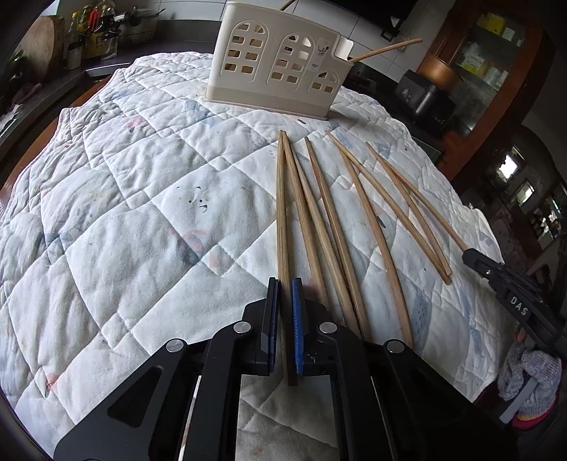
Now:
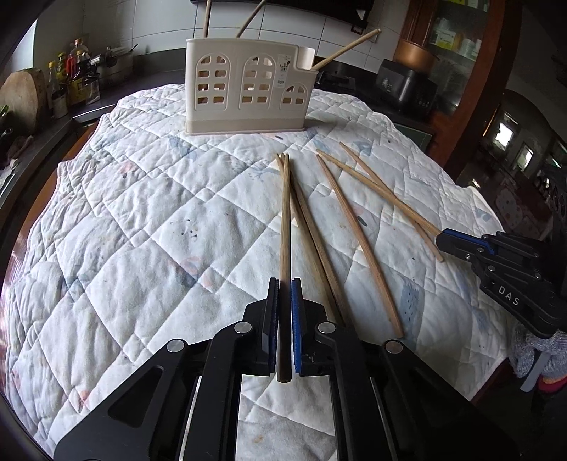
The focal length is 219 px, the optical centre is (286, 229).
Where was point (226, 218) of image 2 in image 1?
[243, 193]
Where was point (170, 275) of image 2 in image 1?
[169, 247]
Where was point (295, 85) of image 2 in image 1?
[328, 72]
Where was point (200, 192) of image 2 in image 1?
[214, 160]
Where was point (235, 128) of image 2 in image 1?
[258, 103]
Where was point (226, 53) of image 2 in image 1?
[266, 23]
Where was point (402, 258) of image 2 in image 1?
[415, 267]
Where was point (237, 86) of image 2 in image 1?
[269, 60]
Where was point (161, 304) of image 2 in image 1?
[154, 281]
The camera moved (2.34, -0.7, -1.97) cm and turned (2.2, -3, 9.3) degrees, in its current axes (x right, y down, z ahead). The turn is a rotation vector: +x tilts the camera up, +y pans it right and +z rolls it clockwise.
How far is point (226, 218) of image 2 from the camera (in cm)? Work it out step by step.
Same point in image 1: (243, 193)
Lens distortion: small
Corrected for the turn = (243, 193) rotated by (-2.2, 3, -9.3) degrees = (250, 208)
Disparity in x = 250 - 226 = 24 px
Pixels from centre = 250 - 286 = -36 px
Depth = (focal length × move right - pixels from centre × move ahead) / disparity = (219 × 2.34 - (-36) × (-1.97)) / 24 = (512.46 - 70.92) / 24 = 441.54 / 24 = 18.4 cm
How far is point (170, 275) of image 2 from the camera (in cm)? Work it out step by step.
Same point in image 1: (169, 247)
Lens distortion: too large to triangulate
Depth ≈ 14.3 cm
